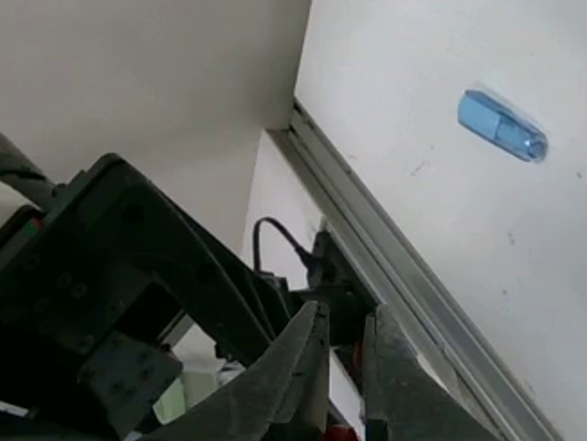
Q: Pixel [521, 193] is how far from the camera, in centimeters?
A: 47.4cm
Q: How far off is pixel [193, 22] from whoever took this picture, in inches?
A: 31.0in
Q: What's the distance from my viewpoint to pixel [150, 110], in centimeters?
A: 83.1cm
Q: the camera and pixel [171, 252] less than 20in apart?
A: yes
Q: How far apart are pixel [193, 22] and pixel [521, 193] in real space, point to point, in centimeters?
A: 45.5cm
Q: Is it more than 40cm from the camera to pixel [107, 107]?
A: yes
